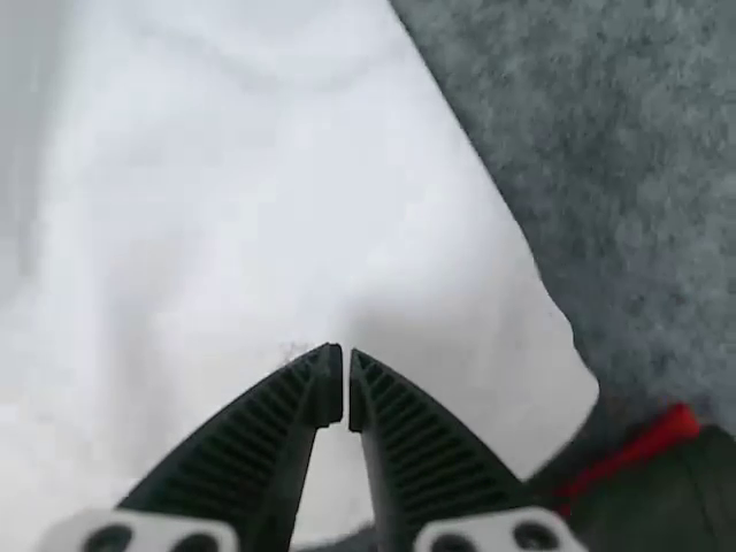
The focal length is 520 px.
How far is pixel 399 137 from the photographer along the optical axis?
0.158 m

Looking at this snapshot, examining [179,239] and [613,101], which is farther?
[613,101]

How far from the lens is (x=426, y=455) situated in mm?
93

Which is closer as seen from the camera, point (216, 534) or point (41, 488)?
point (216, 534)

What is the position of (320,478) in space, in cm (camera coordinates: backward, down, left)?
(-16.5, 6.4, 1.9)

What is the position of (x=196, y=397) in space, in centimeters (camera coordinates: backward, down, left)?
(-15.2, 3.5, 5.3)

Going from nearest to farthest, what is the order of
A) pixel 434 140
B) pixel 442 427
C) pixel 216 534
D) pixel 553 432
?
1. pixel 216 534
2. pixel 442 427
3. pixel 434 140
4. pixel 553 432

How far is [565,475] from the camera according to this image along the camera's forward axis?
7.87 inches

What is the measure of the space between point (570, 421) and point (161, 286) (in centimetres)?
14.5

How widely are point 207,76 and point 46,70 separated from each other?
40 mm

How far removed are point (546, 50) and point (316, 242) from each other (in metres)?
0.094

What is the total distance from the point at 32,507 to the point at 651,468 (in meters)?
0.196

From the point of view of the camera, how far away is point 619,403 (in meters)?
0.199

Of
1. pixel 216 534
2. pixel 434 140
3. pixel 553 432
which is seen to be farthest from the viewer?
pixel 553 432

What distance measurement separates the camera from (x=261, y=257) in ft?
0.485

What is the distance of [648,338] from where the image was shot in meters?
0.195

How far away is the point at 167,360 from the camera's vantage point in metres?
0.148

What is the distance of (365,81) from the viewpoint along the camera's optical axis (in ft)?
0.500

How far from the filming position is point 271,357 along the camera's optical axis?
154 millimetres

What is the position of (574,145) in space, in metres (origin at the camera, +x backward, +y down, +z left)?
(-0.173, -0.044, -0.065)

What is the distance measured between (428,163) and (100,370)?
0.112 metres

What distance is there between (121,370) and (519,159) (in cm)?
13.6

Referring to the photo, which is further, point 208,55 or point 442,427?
point 208,55
